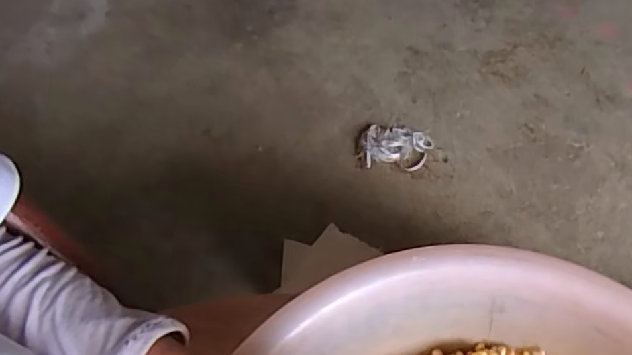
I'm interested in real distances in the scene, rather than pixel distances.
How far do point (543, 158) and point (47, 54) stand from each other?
3.556 ft

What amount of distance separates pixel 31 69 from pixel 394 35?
784mm

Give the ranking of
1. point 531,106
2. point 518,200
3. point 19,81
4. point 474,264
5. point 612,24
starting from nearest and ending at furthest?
point 474,264 < point 518,200 < point 531,106 < point 612,24 < point 19,81

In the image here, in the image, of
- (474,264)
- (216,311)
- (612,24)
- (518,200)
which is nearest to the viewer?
(474,264)

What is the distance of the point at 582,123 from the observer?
0.95m

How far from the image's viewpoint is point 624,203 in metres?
0.84

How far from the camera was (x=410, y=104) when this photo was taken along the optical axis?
1.03 meters

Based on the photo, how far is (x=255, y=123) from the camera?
1056 mm

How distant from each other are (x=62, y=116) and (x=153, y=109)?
7.10 inches

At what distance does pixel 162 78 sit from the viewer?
1.17 m

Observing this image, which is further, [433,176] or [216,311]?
[433,176]

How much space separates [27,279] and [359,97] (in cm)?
77.0

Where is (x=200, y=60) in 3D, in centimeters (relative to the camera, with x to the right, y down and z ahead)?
(-24.2, -25.2, 119.0)

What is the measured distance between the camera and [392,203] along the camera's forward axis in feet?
2.93

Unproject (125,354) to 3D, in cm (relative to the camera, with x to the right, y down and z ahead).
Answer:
(-10.0, 9.4, 31.4)

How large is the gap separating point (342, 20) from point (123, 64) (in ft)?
1.57

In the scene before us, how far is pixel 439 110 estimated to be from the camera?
1.03 m

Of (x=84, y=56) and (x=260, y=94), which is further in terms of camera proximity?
(x=84, y=56)

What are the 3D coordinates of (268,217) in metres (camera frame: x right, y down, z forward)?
(-0.072, 0.062, 0.884)

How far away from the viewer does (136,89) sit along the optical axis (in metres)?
1.17

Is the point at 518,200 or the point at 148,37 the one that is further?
the point at 148,37

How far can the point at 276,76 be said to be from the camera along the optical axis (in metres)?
1.13

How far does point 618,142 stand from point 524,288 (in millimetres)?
691
